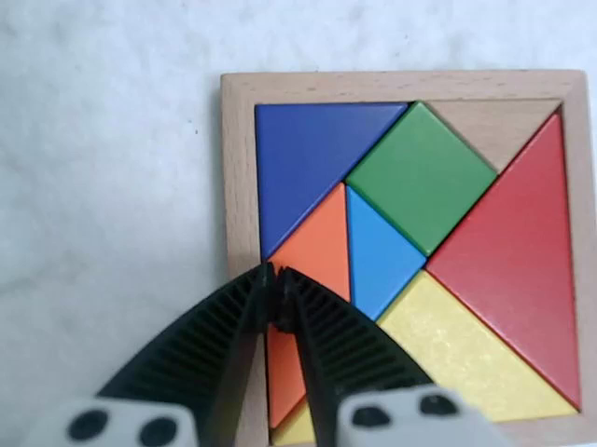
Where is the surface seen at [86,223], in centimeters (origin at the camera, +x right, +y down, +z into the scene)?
(-6.8, 0.0, 13.0)

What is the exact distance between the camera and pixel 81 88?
0.132 metres

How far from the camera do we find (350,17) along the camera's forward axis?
143mm

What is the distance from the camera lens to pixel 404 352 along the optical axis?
93 mm

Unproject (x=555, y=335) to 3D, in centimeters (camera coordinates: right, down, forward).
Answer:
(7.9, 3.6, 13.4)

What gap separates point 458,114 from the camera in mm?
135

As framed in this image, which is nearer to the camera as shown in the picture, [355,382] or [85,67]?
[355,382]

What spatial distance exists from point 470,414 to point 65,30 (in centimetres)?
15.3

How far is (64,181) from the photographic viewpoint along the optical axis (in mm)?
130

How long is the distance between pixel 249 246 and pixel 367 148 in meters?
0.047

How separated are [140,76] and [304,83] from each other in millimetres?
52

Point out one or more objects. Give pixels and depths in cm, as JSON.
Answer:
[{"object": "yellow triangle", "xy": [457, 345], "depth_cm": 13.1}, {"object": "red triangle", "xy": [513, 270], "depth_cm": 13.4}, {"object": "green square", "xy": [420, 178], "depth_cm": 13.1}, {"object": "light blue triangle", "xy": [378, 262], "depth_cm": 12.8}, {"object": "tray", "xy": [238, 186], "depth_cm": 12.7}]

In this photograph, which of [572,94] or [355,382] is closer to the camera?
[355,382]

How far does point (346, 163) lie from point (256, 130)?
29 mm

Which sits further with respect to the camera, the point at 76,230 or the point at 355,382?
the point at 76,230

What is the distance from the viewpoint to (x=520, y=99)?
0.137 meters

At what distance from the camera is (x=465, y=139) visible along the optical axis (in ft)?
0.441

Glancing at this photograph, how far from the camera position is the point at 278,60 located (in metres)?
0.139
